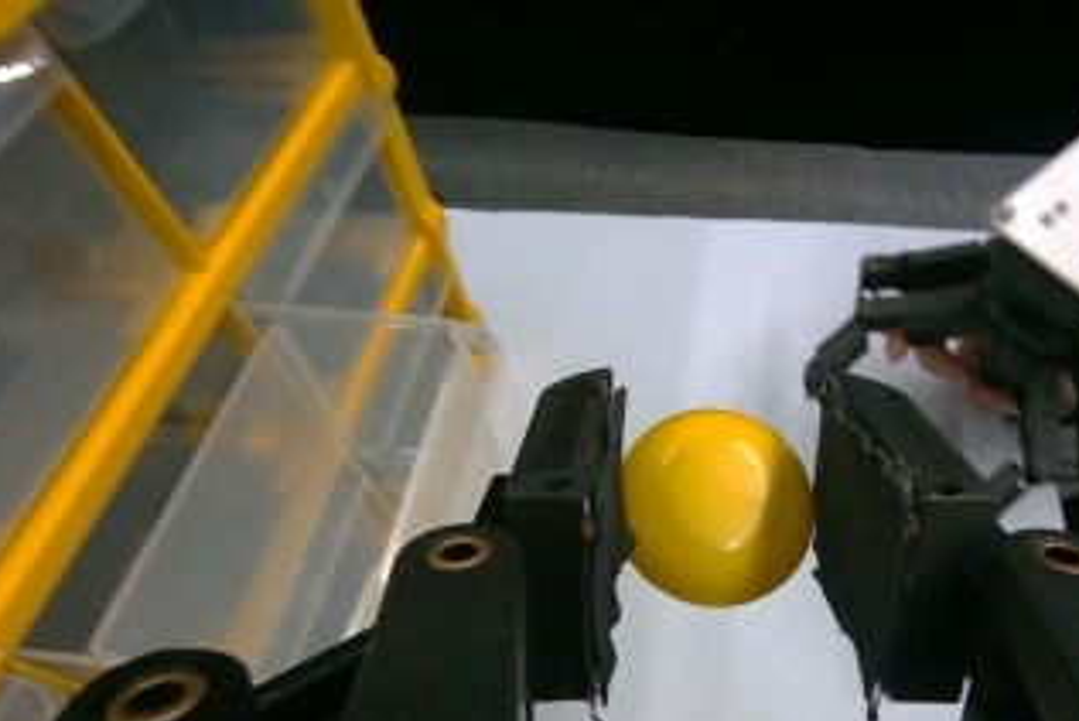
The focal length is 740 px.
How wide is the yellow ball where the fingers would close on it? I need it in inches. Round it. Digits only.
1
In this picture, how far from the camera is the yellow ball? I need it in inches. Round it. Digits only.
4
